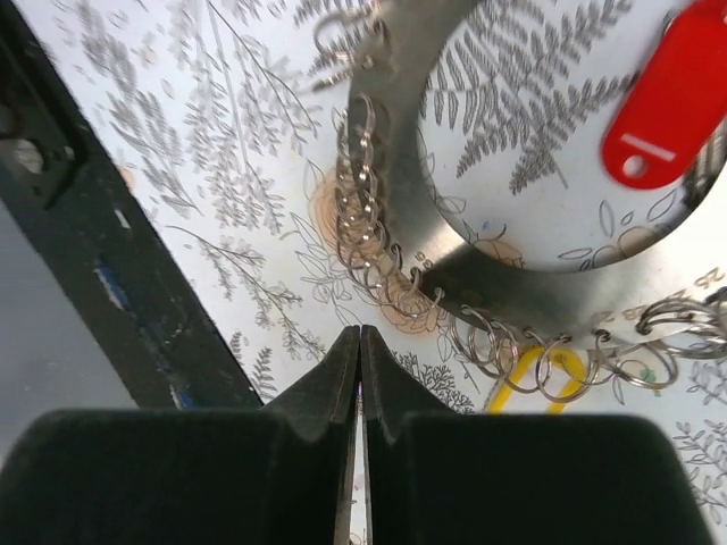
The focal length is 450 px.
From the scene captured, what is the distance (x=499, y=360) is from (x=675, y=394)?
5.7 cm

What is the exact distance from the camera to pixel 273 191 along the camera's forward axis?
193 mm

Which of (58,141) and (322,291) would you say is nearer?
(322,291)

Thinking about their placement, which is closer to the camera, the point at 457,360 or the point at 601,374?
the point at 601,374

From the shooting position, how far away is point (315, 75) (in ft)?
0.54

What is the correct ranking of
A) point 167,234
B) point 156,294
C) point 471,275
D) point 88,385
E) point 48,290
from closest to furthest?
point 471,275, point 167,234, point 156,294, point 48,290, point 88,385

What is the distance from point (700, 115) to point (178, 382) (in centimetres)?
28.6

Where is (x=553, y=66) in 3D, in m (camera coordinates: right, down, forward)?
(0.055, -0.061, 0.128)

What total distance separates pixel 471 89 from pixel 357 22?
46 millimetres

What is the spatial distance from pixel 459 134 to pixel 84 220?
0.24 metres

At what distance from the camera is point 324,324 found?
20.6 centimetres

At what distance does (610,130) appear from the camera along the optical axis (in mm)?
125

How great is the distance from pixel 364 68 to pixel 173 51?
9.4 cm

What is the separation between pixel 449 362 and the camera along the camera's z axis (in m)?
0.18

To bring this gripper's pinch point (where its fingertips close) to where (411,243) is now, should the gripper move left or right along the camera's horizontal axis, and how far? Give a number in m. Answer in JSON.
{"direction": "right", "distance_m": 0.020}

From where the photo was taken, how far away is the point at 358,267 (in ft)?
0.61

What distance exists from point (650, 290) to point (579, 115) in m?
0.06

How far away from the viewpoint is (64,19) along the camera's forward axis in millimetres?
216

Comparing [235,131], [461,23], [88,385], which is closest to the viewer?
[461,23]

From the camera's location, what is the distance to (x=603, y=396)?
15.5cm

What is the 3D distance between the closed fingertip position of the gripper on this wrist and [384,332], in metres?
0.04

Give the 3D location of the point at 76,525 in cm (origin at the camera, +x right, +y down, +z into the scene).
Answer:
(-1.9, 1.6, 2.9)

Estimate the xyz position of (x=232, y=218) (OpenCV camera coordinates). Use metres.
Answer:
(-0.062, -0.028, 0.210)

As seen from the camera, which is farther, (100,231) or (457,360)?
(100,231)

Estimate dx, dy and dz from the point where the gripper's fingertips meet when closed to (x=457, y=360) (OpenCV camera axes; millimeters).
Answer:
(39, 14, 29)

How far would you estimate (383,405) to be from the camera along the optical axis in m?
0.08

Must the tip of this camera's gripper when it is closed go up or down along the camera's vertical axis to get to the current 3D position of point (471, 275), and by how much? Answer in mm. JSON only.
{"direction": "up", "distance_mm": 20}
